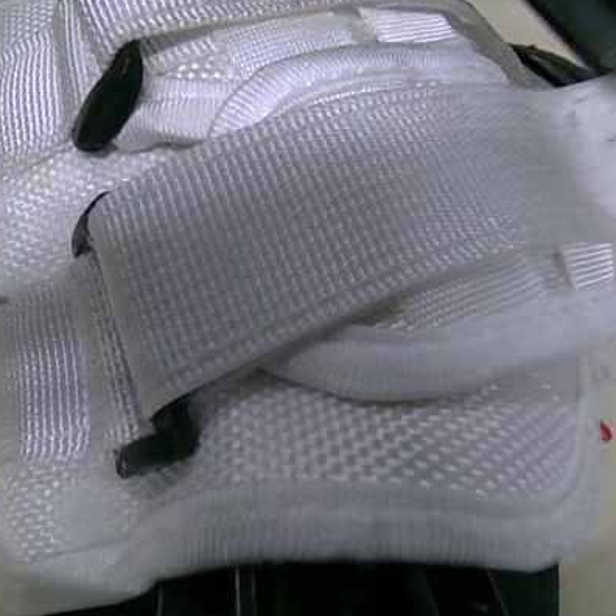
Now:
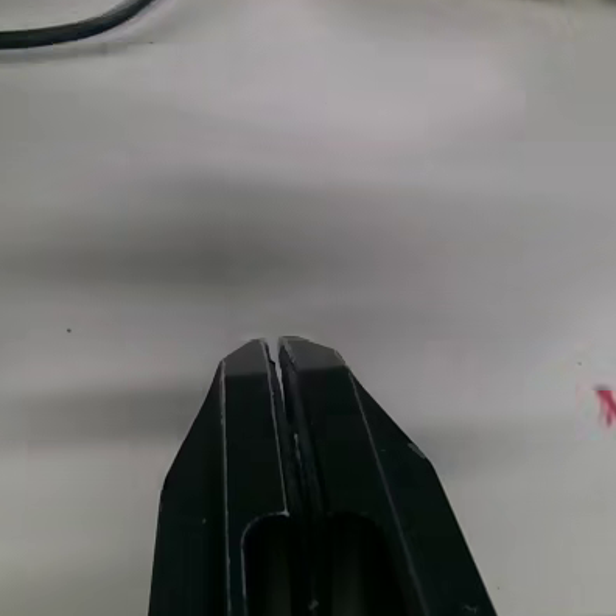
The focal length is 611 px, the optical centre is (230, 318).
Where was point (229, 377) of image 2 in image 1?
on the gripper
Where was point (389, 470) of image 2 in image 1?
on the gripper
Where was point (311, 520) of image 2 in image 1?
on the gripper
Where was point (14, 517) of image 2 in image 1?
out of view
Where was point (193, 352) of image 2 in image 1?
out of view
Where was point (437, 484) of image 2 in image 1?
on the gripper
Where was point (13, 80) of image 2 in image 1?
out of view
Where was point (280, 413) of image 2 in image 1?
on the gripper
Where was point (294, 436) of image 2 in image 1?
on the gripper
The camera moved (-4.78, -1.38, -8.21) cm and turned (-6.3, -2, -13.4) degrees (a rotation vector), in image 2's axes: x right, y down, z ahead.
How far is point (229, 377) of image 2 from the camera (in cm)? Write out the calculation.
Same point in image 1: it moves with the camera, so can't triangulate
Depth ≈ 8.3 cm
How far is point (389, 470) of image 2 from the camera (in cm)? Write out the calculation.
Same point in image 1: it moves with the camera, so can't triangulate
Depth ≈ 6.8 cm
